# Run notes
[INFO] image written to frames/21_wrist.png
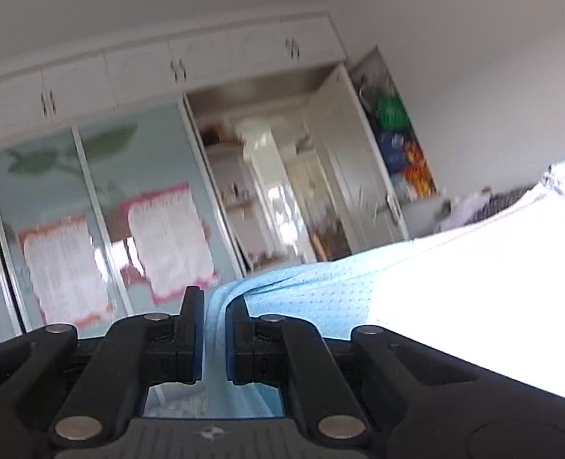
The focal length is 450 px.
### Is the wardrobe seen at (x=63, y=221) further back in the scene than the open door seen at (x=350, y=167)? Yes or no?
No

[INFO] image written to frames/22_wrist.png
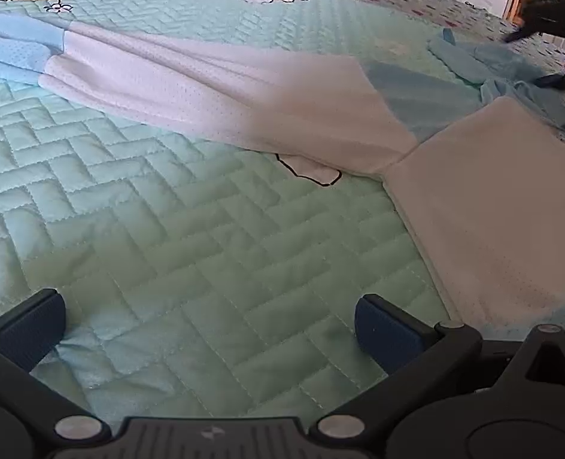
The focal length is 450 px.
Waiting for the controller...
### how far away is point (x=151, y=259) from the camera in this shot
~0.5ft

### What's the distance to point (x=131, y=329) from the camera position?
~0.5ft

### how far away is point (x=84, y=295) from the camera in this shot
~0.5ft

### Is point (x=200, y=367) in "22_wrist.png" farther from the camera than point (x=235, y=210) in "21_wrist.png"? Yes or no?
No

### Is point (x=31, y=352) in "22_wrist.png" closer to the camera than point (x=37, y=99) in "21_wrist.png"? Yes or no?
Yes

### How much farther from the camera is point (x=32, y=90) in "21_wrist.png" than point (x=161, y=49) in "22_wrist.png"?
6.7ft

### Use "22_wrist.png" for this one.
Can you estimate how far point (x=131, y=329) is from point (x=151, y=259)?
~0.1ft

